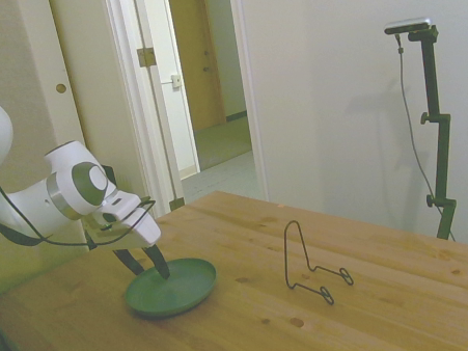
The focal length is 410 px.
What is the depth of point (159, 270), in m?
0.877
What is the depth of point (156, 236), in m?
0.829
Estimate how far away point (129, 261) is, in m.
0.923
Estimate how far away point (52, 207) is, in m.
0.707
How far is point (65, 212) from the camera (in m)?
0.716
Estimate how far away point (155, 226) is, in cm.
83.3
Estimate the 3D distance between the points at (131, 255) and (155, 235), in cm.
15.0
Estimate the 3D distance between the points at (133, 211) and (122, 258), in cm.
16.6
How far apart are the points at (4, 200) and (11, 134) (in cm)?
17.5
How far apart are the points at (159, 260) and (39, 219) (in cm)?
26.0
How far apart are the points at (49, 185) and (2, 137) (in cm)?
18.5
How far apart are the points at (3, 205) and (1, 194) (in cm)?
2.0
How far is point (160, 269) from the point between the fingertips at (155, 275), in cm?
5.8
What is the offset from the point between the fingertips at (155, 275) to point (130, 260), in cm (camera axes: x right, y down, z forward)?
-5.8, -3.4, 0.4
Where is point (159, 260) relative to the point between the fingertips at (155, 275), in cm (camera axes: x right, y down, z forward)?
2.2, -4.8, -4.6
